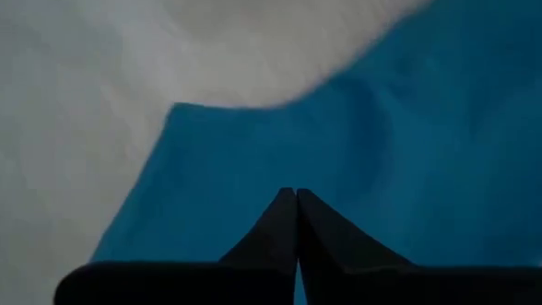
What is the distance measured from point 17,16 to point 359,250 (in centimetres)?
21.7

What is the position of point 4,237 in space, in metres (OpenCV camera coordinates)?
(-0.156, 0.049, 0.170)

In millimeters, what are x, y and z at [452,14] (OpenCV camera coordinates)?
(99, -76, 164)

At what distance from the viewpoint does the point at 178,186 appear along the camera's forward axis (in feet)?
0.55

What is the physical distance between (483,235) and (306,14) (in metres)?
0.16

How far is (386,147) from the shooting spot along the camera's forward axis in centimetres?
16.5

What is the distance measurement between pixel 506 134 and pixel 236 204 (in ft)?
0.50

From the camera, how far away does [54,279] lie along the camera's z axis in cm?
17.0

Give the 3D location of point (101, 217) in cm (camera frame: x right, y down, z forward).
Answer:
(-9.7, 3.8, 16.9)

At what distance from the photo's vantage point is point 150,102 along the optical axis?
0.548 ft

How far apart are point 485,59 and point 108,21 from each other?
0.691 ft

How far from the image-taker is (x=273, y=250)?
63mm

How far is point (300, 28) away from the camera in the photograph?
0.17 m

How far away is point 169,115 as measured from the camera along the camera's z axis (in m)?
0.17

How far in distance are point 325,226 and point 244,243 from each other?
0.072 ft

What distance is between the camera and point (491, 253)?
165 mm

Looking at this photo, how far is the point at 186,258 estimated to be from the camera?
0.17 m

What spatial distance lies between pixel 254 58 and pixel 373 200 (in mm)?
103
